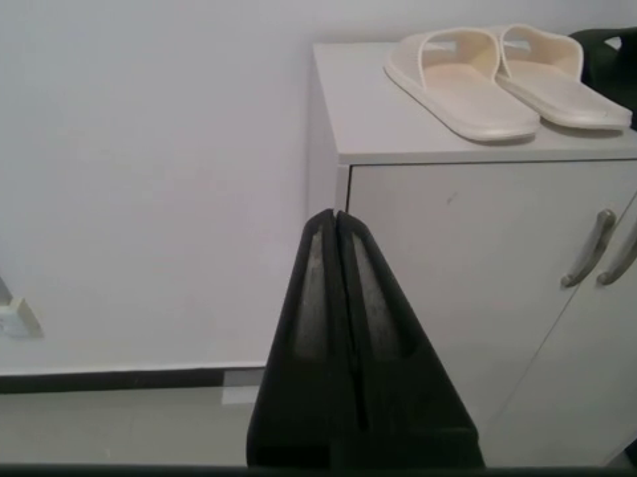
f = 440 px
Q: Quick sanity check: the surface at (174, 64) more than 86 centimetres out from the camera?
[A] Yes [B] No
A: B
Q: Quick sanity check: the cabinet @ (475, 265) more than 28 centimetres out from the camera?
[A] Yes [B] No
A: A
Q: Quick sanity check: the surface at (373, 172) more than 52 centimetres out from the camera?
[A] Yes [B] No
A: B
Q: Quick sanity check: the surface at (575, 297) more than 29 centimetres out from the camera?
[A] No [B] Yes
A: B
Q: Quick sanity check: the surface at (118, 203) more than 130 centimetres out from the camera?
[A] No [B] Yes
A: A
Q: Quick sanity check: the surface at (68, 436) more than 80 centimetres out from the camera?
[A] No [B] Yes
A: B
